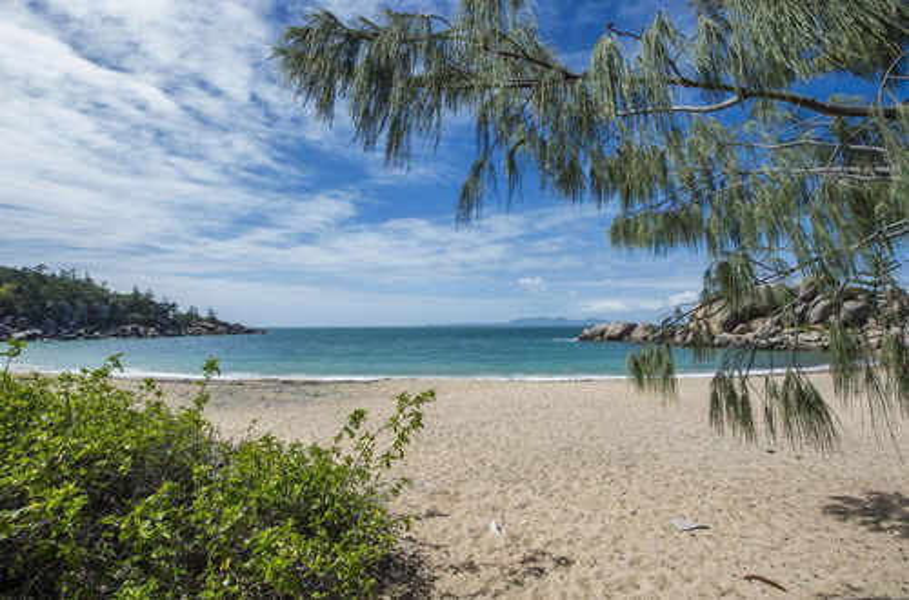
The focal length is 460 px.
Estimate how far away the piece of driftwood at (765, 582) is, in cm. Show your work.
Edges: (743, 576), (786, 589)
Actual size ≈ 32.9 cm
Size in pixels = √((786 − 743)² + (589 − 576)²) = 45 px
Distance = focal length × actual size / size in pixels = 460 × 32.9 / 45 = 336.3 cm
